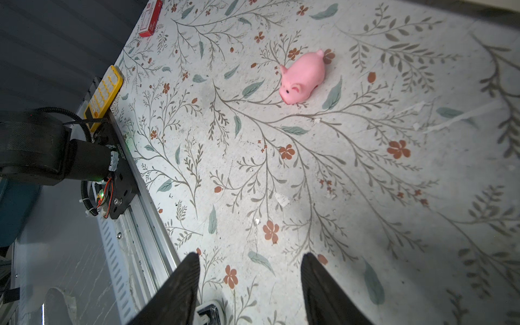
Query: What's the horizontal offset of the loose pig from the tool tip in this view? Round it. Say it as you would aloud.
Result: right five centimetres
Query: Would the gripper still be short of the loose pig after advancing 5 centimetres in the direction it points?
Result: yes
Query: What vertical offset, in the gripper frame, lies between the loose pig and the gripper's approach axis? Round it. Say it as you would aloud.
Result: up seven centimetres
